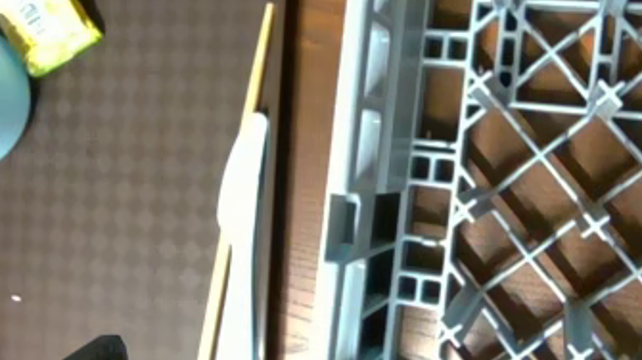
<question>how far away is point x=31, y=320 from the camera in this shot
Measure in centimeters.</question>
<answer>45.9</answer>
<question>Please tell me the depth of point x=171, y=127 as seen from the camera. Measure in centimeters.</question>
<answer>41.3</answer>
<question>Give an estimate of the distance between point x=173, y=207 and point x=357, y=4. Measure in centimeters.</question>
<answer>20.7</answer>
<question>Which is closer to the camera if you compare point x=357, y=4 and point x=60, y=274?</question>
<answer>point x=357, y=4</answer>
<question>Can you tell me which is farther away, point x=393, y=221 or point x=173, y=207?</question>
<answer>point x=173, y=207</answer>
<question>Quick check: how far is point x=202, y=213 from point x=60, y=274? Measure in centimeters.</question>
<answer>12.0</answer>
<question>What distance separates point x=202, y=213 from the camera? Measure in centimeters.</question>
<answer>40.6</answer>
